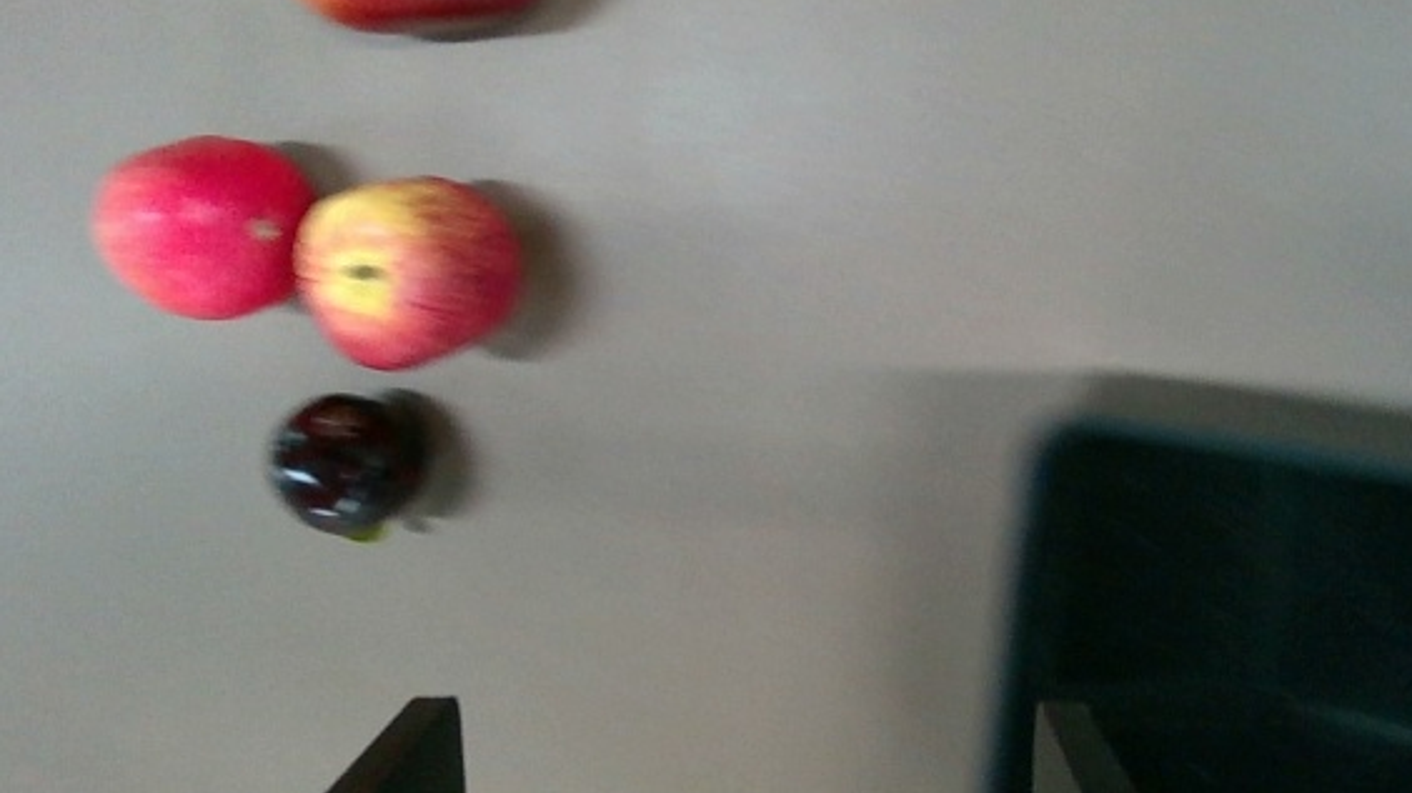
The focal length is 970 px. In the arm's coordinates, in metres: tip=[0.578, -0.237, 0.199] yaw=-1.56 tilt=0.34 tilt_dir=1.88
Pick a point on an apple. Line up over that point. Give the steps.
Apple: at (196, 213)
Where the gripper would land: (959, 455)
Gap right in the picture ≈ -0.281 m
Gap up in the picture ≈ 0.092 m
Picture right, in the arm's axes = (cos(yaw), sin(yaw)) = (cos(-1.56), sin(-1.56)) = (0.011, -1.000)
Picture up, in the arm's axes = (-sin(yaw), cos(yaw)) = (1.000, 0.011)
Move = gap right × picture right + gap up × picture up = -0.281 × (0.011, -1.000) + 0.092 × (1.000, 0.011) = (0.089, 0.282) m
Goal = tip + move = (0.578, -0.237) + (0.089, 0.282) = (0.667, 0.045) m
Length of the move = √(0.089² + 0.282²) = 0.296 m
Lined up before the move (within 0.02 m)? 0.296 ≥ 0.02, so no
